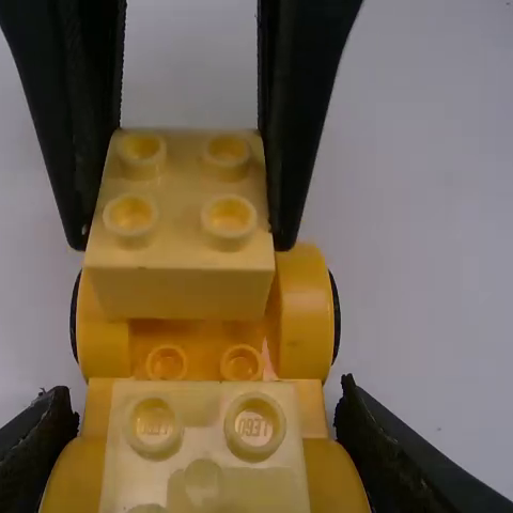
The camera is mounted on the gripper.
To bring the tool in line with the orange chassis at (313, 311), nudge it right.
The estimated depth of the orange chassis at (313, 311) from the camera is 0.089 m.
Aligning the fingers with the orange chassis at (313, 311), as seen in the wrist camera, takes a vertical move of 0.024 m up.
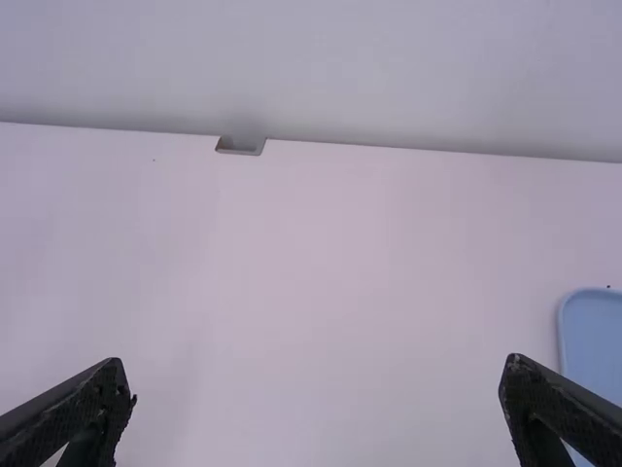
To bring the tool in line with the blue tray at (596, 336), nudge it right.
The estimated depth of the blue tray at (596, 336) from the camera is 0.326 m.
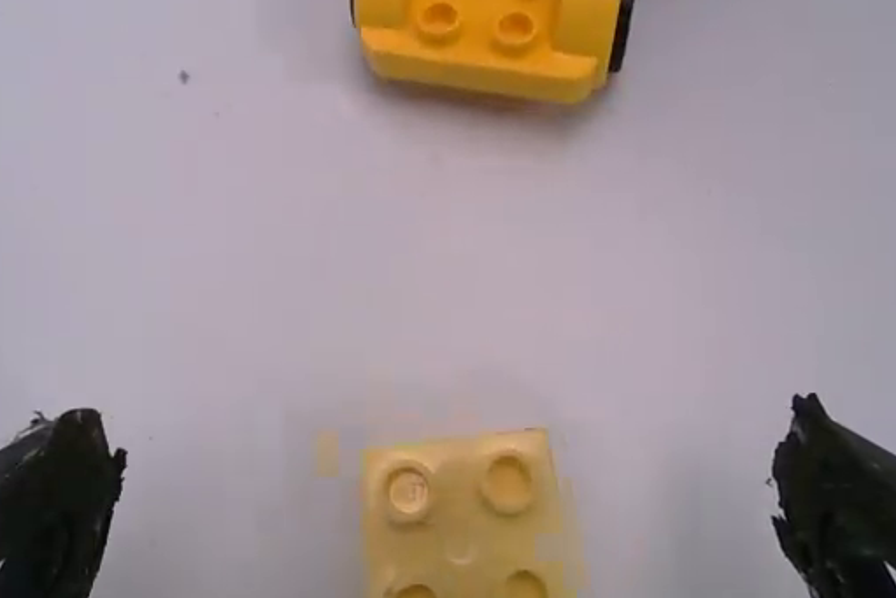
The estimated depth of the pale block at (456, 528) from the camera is 0.108 m.
